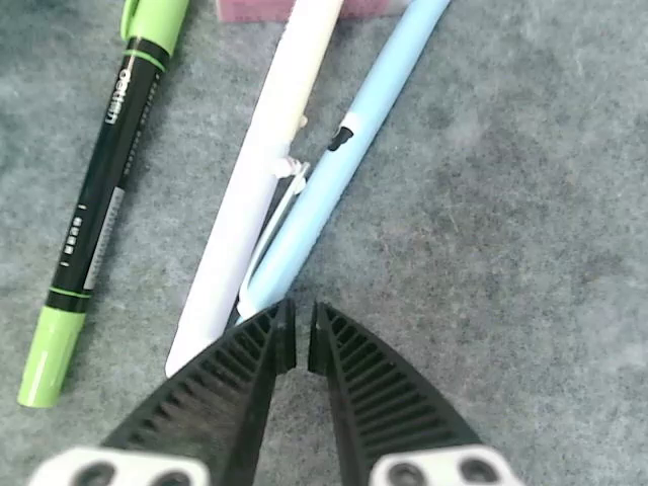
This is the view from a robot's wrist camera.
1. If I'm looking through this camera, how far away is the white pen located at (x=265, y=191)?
12.1 cm
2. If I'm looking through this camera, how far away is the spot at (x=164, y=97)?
13.4 cm
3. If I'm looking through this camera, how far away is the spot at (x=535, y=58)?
15.0 cm
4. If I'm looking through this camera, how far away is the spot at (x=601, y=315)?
14.8 cm
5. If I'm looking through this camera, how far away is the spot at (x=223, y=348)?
10.4 cm
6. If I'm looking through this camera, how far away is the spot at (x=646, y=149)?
15.4 cm
